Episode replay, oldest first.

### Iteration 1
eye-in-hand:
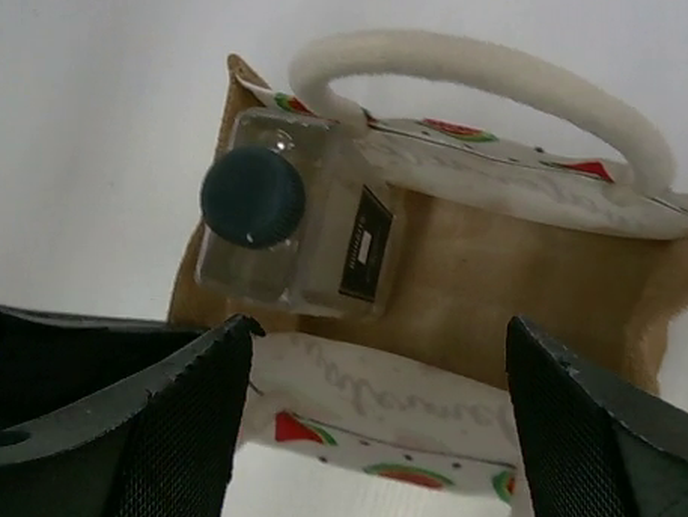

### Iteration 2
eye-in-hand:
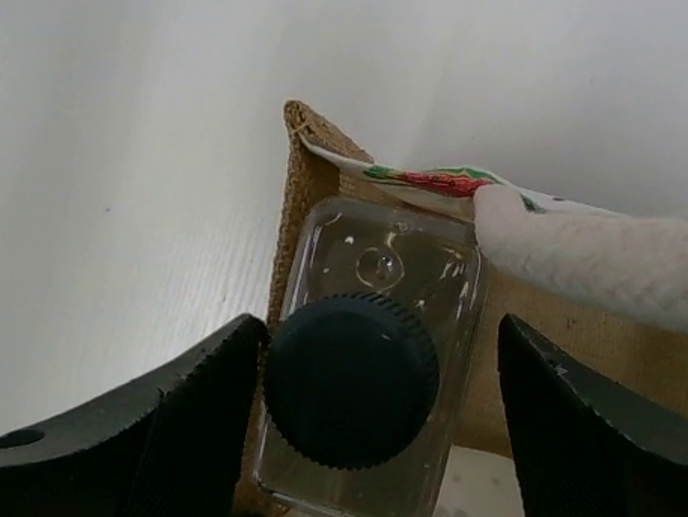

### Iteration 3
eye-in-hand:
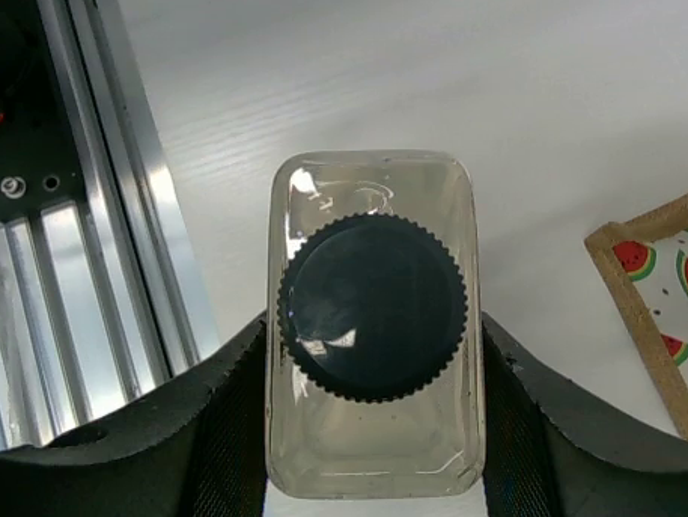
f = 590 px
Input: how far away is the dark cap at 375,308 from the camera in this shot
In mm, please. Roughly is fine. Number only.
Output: 102
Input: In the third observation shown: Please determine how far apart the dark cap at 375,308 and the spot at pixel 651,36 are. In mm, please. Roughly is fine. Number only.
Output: 345
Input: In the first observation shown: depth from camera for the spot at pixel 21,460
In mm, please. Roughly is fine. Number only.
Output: 65
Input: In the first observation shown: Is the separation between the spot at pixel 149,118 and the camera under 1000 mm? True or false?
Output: True.
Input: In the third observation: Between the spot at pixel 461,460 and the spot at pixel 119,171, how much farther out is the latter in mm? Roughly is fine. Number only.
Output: 255
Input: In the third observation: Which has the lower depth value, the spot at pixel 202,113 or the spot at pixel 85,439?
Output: spot at pixel 85,439
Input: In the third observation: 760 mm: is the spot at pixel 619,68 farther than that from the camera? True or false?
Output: False.
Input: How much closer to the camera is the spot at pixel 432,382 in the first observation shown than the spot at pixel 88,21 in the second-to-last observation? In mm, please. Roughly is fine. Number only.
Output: 48
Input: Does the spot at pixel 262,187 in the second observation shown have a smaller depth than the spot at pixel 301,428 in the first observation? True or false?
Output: False.
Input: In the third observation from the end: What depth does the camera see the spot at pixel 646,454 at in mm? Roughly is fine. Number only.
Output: 69
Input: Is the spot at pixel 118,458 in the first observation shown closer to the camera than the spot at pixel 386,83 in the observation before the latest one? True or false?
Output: True.
